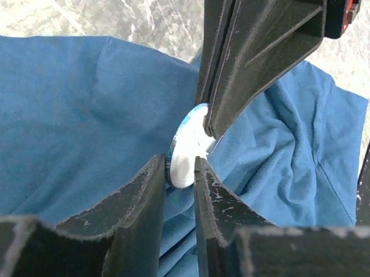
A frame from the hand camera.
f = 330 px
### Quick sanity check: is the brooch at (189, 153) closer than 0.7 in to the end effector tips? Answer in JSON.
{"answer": true}

